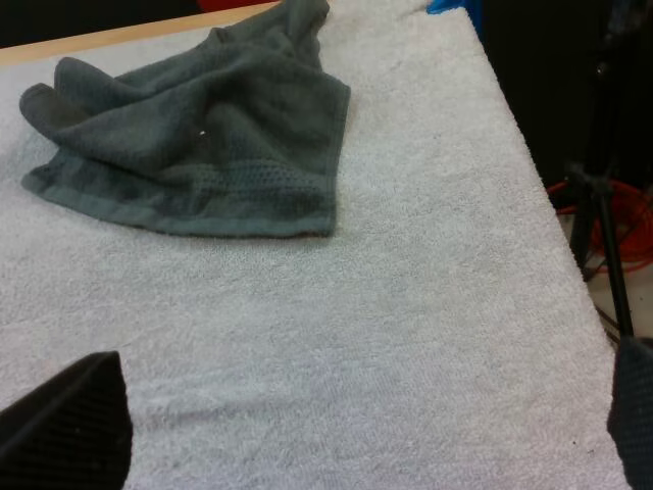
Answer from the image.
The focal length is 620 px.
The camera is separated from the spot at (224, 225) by 46 centimeters.
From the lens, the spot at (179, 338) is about 40 centimeters away.
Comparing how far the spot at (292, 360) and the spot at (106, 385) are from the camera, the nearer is the spot at (106, 385).
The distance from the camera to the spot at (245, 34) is 62 centimeters.
